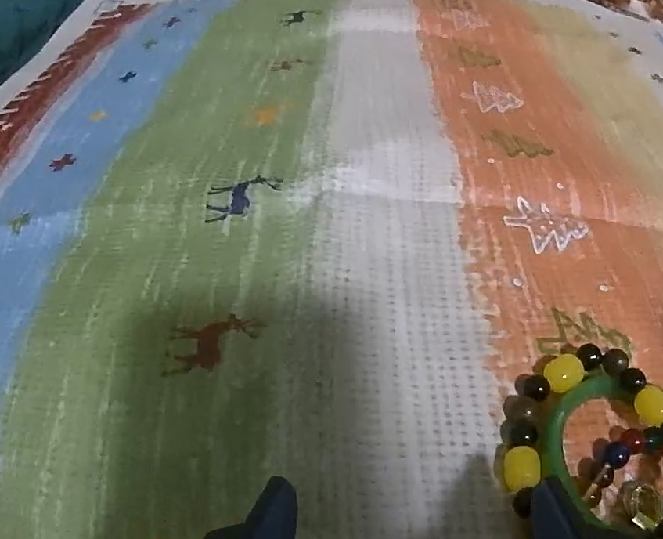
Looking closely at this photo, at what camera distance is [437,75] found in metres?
0.315

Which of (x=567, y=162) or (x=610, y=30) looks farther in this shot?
(x=610, y=30)

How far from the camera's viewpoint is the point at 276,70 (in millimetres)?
323

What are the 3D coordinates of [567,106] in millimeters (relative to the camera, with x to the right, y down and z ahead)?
(159, -124, 300)

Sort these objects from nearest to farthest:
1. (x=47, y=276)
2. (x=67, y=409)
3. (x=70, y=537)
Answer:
1. (x=70, y=537)
2. (x=67, y=409)
3. (x=47, y=276)

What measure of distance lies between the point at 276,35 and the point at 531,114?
216 mm

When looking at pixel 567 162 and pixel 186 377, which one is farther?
pixel 567 162

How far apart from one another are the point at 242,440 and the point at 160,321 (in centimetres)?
6.1

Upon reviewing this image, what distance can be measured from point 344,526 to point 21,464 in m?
0.120

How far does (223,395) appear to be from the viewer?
155mm

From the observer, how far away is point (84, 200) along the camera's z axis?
23.6 cm

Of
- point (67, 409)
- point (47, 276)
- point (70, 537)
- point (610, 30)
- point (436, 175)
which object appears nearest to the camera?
point (70, 537)

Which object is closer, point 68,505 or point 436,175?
point 68,505

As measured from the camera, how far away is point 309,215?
21.3 cm

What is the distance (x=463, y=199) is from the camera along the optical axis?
0.221m

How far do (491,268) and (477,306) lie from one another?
2.3 centimetres

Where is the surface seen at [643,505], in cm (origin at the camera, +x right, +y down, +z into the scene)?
(10.1, 7.4, 11.8)

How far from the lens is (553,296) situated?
7.17 inches

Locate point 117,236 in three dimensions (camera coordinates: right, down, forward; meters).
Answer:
(-0.102, -0.019, 0.213)

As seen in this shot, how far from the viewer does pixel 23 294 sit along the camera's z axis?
19.4 centimetres

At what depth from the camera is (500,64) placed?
0.338 m

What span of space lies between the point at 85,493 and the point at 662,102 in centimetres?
46.7
